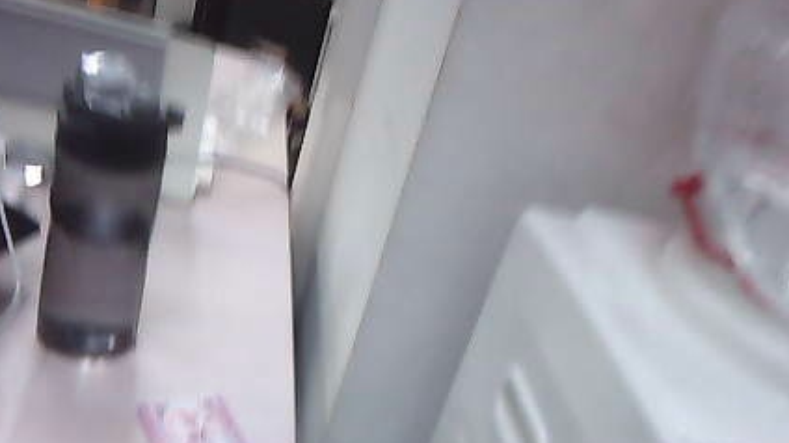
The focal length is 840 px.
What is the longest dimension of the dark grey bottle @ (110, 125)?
20.7 cm.
